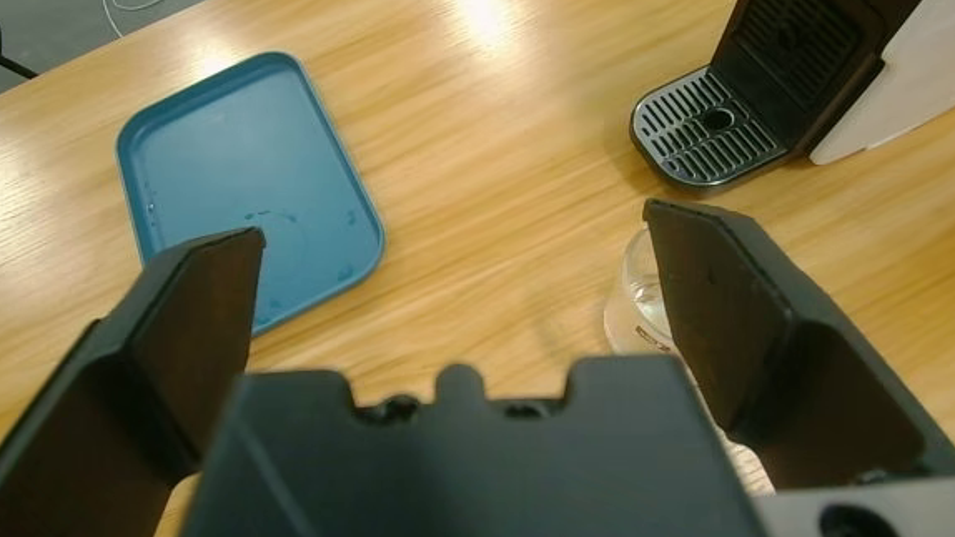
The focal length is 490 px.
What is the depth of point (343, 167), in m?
0.383
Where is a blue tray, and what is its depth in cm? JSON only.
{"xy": [238, 152], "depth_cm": 40.3}
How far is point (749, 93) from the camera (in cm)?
32.2
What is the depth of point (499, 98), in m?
0.392
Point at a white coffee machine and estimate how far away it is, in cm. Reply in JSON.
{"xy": [849, 44], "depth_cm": 24.4}
